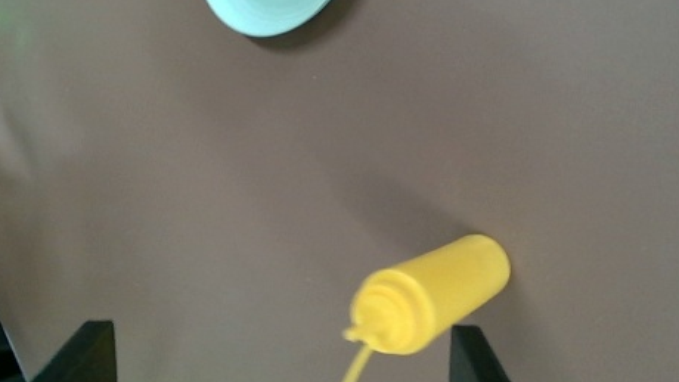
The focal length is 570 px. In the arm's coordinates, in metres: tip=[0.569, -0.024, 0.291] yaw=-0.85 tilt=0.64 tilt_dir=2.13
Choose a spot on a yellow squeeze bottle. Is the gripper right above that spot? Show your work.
Yellow squeeze bottle: at (433, 297)
Going straight down, the gripper lands at: (552, 205)
Offset right in the picture ≈ -0.032 m
Offset up in the picture ≈ -0.038 m
Picture right, in the arm's axes = (cos(yaw), sin(yaw)) = (cos(-0.85), sin(-0.85)) = (0.660, -0.751)
Picture up, in the arm's axes = (-sin(yaw), cos(yaw)) = (0.751, 0.660)
Move = offset right × picture right + offset up × picture up = -0.032 × (0.660, -0.751) + (-0.038) × (0.751, 0.660) = (-0.050, -0.001) m
Goal = tip + move = (0.569, -0.024) + (-0.050, -0.001) = (0.519, -0.025) m
Distance to move = √((-0.050)² + (-0.001)²) = 0.050 m
Lined up (within 0.02 m)? 0.050 ≥ 0.02, so no
